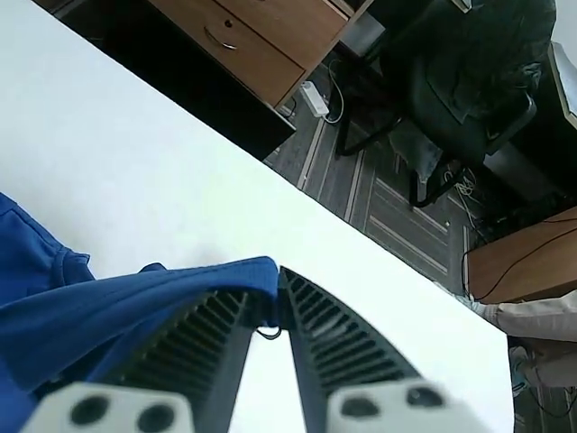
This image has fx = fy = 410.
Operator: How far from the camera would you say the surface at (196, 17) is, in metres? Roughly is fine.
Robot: 1.20 metres.
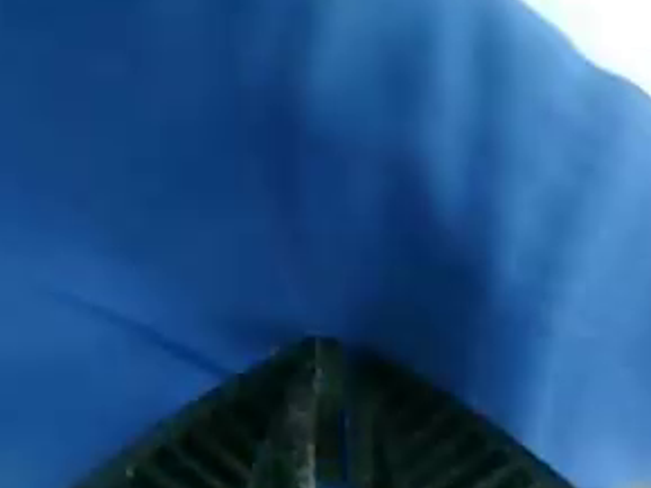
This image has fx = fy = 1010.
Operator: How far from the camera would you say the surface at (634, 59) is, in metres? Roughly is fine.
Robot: 0.14 metres.
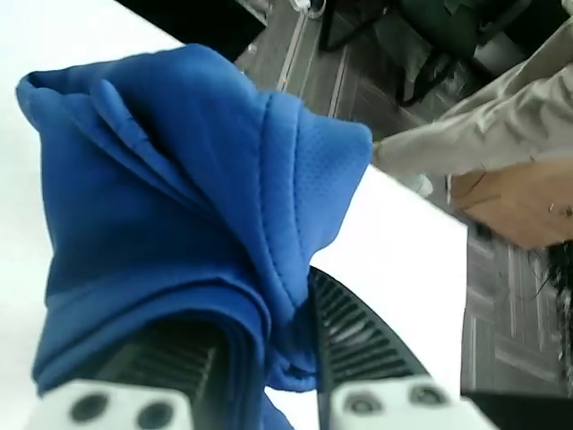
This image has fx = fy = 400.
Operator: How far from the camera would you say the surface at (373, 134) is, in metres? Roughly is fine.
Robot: 1.76 metres.
